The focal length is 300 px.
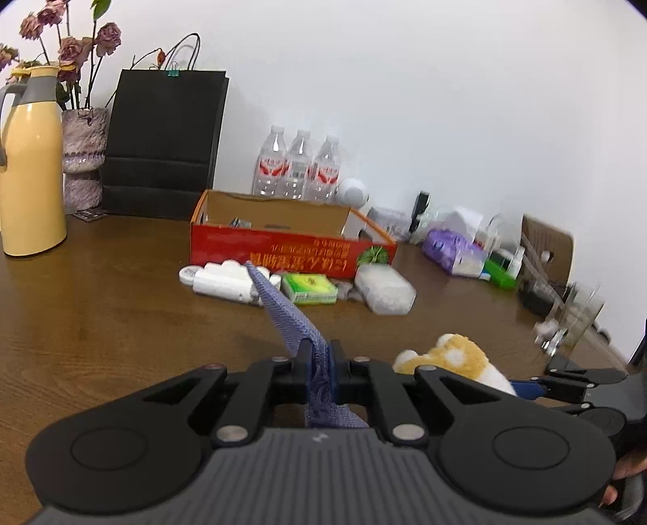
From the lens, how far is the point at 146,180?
0.549 m

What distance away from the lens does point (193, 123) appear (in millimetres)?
526

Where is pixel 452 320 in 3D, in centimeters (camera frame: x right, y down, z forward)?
(21.1, 7.8, 45.4)

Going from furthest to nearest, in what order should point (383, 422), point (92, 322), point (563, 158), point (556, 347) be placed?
point (563, 158) > point (556, 347) > point (92, 322) > point (383, 422)

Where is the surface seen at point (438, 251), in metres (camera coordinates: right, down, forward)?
(0.278, -0.048, 0.679)

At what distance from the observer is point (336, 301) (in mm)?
432

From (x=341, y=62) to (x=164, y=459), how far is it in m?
0.808

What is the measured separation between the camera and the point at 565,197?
978mm

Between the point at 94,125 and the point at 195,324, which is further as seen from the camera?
the point at 94,125

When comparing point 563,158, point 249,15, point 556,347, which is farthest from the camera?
point 563,158

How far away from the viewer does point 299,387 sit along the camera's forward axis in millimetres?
94

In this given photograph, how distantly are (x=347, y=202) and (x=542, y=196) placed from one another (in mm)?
851

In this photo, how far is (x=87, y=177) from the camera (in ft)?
1.697

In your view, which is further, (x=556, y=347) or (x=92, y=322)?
(x=556, y=347)

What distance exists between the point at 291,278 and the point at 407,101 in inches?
23.96

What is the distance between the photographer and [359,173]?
778 mm

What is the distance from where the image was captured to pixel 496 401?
0.228 feet

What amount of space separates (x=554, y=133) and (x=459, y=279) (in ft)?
2.743

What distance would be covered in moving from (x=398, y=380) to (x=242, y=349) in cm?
24.4

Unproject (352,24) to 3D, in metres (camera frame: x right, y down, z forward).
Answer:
(0.078, -0.627, 0.573)

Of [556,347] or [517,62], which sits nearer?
[556,347]

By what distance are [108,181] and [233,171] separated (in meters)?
0.311

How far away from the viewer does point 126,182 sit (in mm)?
537
